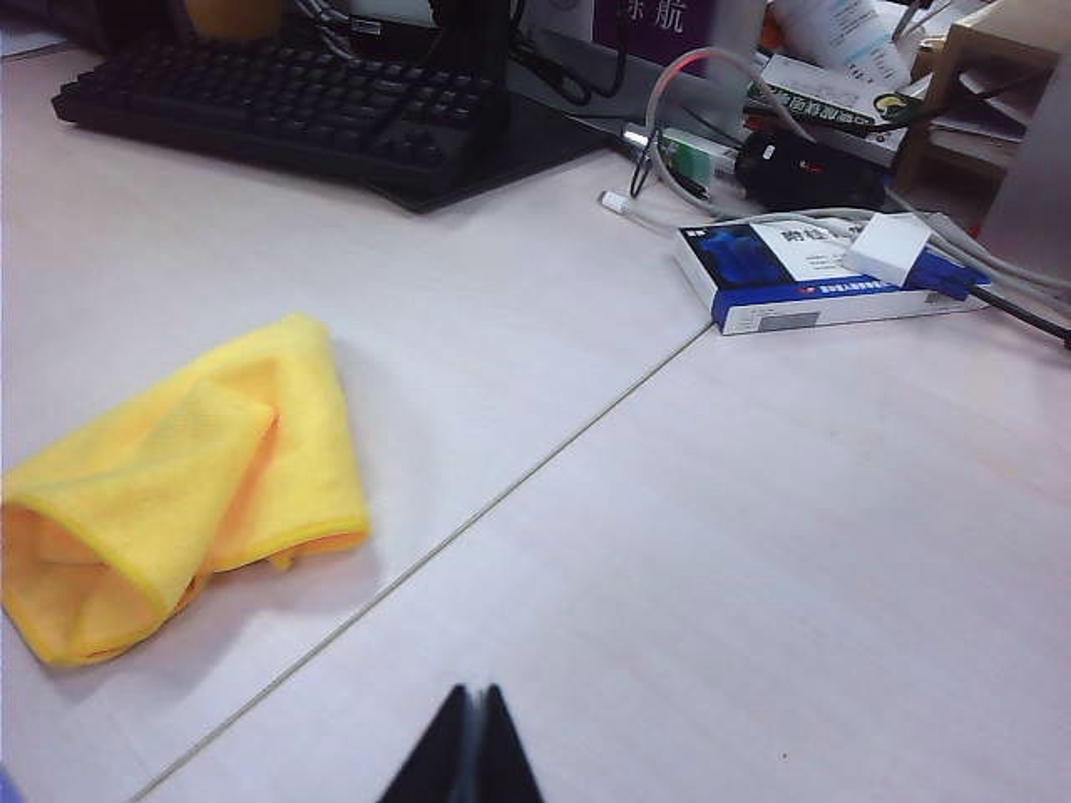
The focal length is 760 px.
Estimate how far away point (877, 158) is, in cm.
59.3
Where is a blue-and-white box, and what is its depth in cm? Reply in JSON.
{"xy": [763, 276], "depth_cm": 48.7}
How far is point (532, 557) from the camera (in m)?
0.34
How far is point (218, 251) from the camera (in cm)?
51.8
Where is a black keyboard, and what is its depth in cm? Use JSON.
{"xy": [389, 124], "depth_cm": 58.6}
